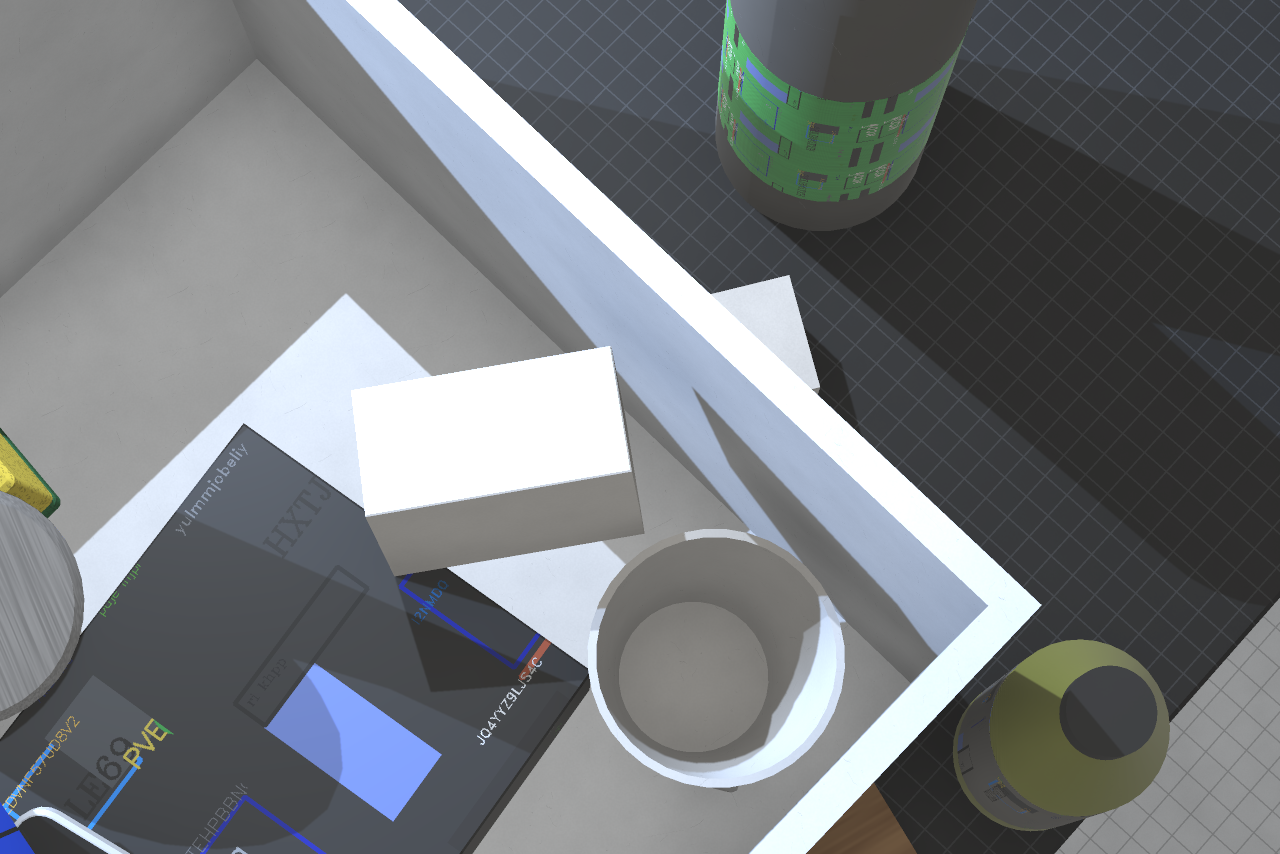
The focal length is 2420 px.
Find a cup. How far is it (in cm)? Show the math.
Pixel: (716, 658)
Edge pixels: (716, 529), (716, 786)
Size in the image = 786 − 529 = 257 px
Real size ≈ 9.0 cm
Depth = focal length × real size ÷ size in the image = 2420 × 9.0 ÷ 257 = 84.7 cm
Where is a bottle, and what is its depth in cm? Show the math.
Pixel: (1062, 737)
Edge pixels: (1032, 654), (1086, 817)
Size in the image = √((1086 − 1032)² + (817 − 654)²) = 172 px
Real size ≈ 5.8 cm
Depth = focal length × real size ÷ size in the image = 2420 × 5.8 ÷ 172 = 81.6 cm
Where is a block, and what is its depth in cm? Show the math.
Pixel: (497, 461)
Edge pixels: (362, 485), (628, 439)
Size in the image = √((628 − 362)² + (485 − 439)²) = 270 px
Real size ≈ 9.1 cm
Depth = focal length × real size ÷ size in the image = 2420 × 9.1 ÷ 270 = 81.6 cm
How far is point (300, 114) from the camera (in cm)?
101.4
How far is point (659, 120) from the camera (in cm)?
101.7
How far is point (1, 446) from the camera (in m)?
0.893
